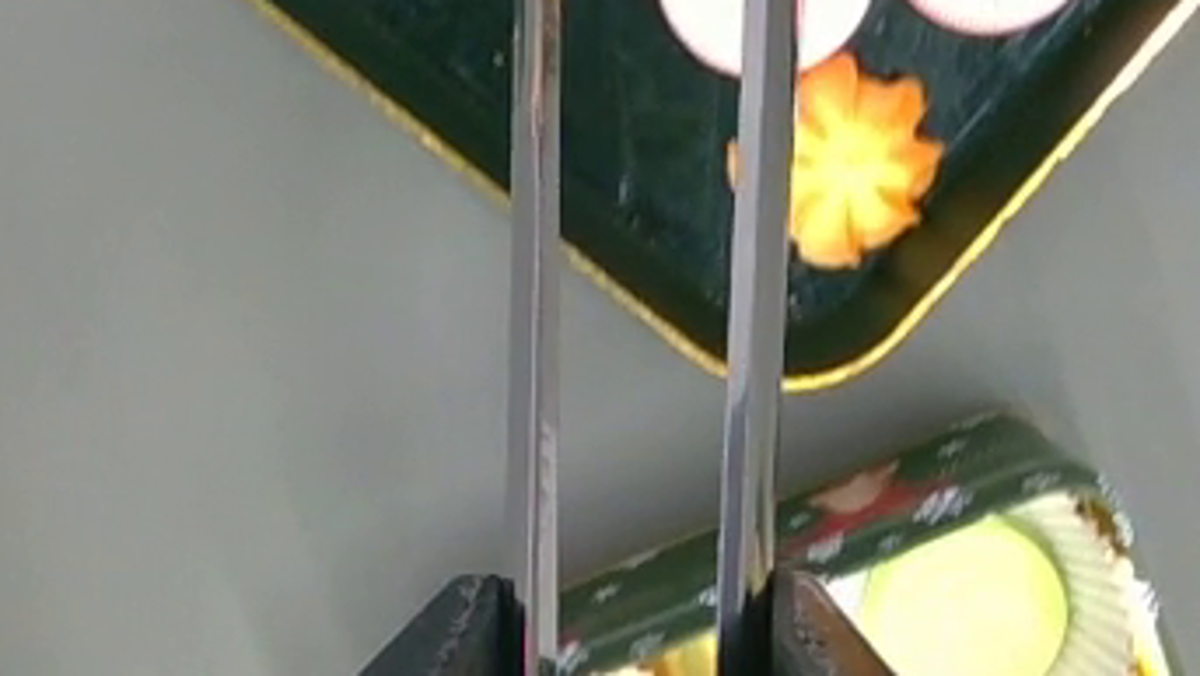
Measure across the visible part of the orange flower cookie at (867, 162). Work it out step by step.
Physical span ~ 3.7 cm
Edge pixels: (860, 260), (874, 78)
Span in pixels = sqrt((874 - 860)**2 + (260 - 78)**2) = 183 px
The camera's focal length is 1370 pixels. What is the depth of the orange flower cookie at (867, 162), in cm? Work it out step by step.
Depth = focal length * physical span / span in pixels = 1370 * 3.7 / 183 = 27.7 cm
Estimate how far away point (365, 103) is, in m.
0.295
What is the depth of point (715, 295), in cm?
29.8
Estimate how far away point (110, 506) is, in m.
0.320
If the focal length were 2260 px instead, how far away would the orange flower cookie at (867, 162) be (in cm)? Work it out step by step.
Depth = focal length * physical span / span in pixels = 2260 * 3.7 / 183 = 45.7 cm
